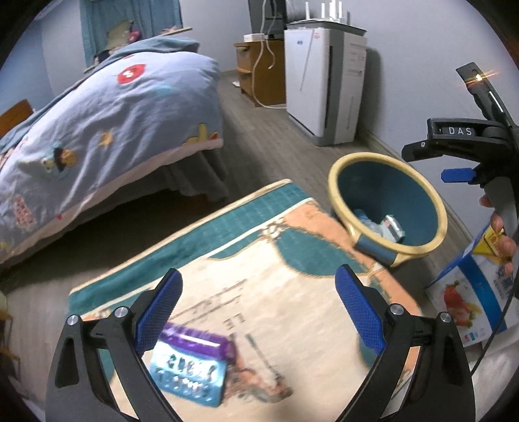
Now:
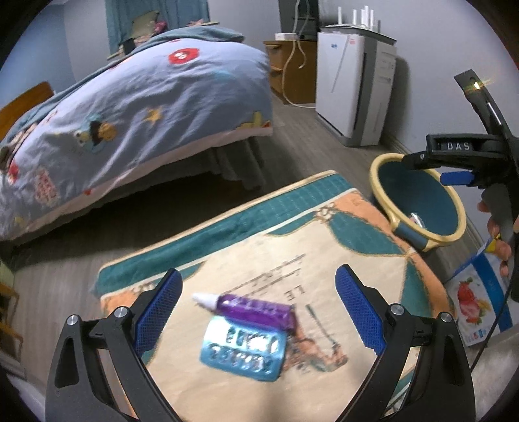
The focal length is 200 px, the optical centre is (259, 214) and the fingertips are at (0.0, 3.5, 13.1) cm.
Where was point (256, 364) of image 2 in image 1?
[197, 390]
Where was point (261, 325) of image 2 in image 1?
[201, 353]
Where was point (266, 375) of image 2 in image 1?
[207, 401]
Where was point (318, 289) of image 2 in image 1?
[260, 317]
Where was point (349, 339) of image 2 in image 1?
[294, 370]
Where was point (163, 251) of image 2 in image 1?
[114, 278]
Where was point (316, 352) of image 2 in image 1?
[257, 382]
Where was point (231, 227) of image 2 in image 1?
[174, 252]
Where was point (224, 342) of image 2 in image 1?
[167, 368]
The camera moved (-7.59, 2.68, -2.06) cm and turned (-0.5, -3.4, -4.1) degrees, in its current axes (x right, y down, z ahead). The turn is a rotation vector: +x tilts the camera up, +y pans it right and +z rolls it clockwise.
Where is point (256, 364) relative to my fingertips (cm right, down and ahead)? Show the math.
Match in image 1: (197, 390)
Lens distortion: too large to triangulate
Depth by eye ≈ 18.6 cm
Right of the camera ≈ -0.4 cm
Down from the camera ≈ 17.5 cm
Offset = (right, down, depth) - fingertips = (-0.4, 17.5, 18.6) - (0.0, 3.5, 13.1) = (-0.4, 14.0, 5.5) cm
Between the fingers? no
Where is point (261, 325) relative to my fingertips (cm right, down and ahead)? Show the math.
Match in image 1: (201, 353)
Lens distortion: too large to triangulate
Depth by eye ≈ 22.0 cm
Right of the camera ≈ 0.1 cm
Down from the camera ≈ 13.8 cm
Offset = (right, down, depth) - fingertips = (0.1, 13.8, 22.0) - (0.0, 3.5, 13.1) = (0.1, 10.3, 8.9) cm
Between the fingers? no
